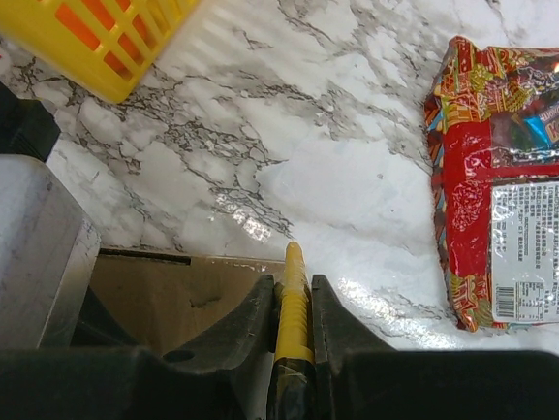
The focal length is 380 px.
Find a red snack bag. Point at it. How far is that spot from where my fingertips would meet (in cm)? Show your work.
Where the fingertips would meet: at (294, 285), depth ~ 14.9 cm
Red snack bag: at (521, 120), depth ~ 26.4 cm
Forward = object depth - fingertip depth = 26.4 - 14.9 = 11.5 cm
Right of the fingertips ~ 15.5 cm
Down from the fingertips ~ -9.9 cm
Distance = sqrt(forward**2 + right**2 + down**2) = sqrt(11.5**2 + 15.5**2 + (-9.9)**2) = 21.7 cm
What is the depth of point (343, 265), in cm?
28.4
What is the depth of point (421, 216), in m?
0.29
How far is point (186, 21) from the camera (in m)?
0.29
